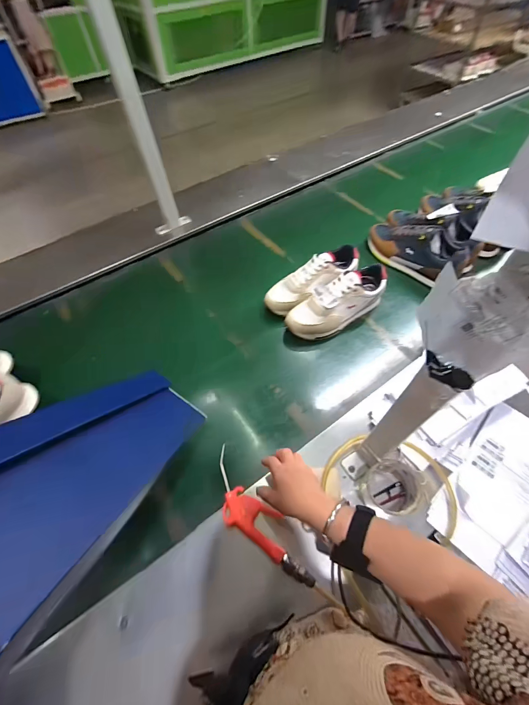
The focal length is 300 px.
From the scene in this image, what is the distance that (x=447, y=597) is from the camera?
0.925 ft

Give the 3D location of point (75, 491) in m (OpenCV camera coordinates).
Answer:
(-0.193, 0.142, 0.309)

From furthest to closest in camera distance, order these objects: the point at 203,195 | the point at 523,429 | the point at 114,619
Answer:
1. the point at 203,195
2. the point at 523,429
3. the point at 114,619

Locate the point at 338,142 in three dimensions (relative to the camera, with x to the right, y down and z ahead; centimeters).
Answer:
(29.9, -84.7, 122.1)

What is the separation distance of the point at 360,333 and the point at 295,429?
0.31 meters

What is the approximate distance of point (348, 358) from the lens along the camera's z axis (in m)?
0.72

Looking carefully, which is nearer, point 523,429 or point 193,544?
point 193,544

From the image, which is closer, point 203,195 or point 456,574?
point 456,574

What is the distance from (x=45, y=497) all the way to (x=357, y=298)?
2.200 ft

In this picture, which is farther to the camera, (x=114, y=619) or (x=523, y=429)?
(x=523, y=429)

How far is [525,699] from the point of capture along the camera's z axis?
17.5cm

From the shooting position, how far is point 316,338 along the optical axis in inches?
29.41

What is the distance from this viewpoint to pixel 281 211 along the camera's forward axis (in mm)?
1060

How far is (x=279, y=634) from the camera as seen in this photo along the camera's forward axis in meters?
0.37

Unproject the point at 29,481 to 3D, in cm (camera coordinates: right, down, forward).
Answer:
(-21.1, 11.6, 27.1)

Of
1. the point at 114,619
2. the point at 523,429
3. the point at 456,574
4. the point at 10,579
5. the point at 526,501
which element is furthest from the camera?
the point at 523,429

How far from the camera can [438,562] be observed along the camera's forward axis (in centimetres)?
30.0

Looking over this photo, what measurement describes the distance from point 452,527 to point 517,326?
0.45 meters

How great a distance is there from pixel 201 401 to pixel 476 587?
0.50m

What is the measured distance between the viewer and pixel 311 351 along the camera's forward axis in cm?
75.1

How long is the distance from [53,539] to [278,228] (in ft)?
3.34

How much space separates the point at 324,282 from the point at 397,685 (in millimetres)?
665

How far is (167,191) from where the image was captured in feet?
2.92
